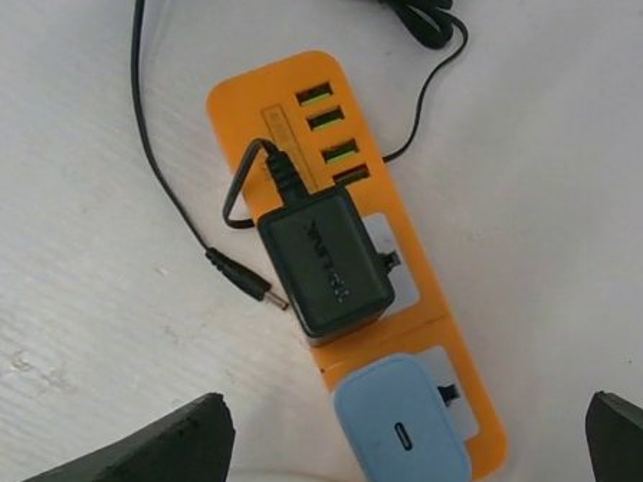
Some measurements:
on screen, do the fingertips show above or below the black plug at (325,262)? below
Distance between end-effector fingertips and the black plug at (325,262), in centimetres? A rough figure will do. 4 cm
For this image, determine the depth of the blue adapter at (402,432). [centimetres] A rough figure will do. 16 cm
